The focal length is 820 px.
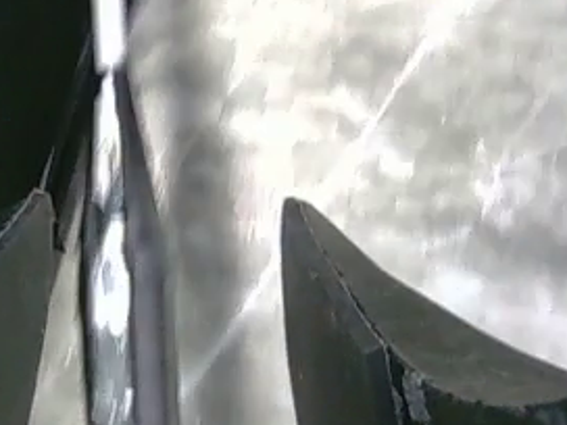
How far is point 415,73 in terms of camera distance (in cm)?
23.3

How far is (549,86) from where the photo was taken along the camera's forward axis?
0.228m

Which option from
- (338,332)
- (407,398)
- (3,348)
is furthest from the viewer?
(3,348)

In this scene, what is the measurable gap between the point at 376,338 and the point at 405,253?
6.26 inches

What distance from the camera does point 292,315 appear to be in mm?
136

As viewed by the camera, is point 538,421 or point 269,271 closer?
point 538,421

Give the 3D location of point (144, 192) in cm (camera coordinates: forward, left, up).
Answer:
(21.9, 3.7, 0.5)

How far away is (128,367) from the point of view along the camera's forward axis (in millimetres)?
219

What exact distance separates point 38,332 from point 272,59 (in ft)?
0.418

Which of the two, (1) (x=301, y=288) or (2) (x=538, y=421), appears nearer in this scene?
(2) (x=538, y=421)

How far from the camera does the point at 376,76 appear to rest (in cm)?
23.5

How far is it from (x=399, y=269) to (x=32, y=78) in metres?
0.127

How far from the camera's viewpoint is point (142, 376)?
220mm

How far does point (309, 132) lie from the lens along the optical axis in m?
0.242

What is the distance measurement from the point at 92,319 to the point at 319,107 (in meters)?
0.088

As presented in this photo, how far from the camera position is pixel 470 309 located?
24.5cm

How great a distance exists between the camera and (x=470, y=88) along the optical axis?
23.1cm

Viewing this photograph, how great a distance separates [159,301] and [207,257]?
0.123 feet

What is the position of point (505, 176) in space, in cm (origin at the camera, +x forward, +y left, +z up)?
(23.5, -6.1, 1.1)

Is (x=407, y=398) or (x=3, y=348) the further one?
(x=3, y=348)

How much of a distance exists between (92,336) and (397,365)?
0.500 feet

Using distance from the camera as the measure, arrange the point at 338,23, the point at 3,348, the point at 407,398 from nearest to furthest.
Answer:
the point at 407,398, the point at 3,348, the point at 338,23

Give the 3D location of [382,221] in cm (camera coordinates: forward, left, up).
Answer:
(24.4, -2.8, -0.2)
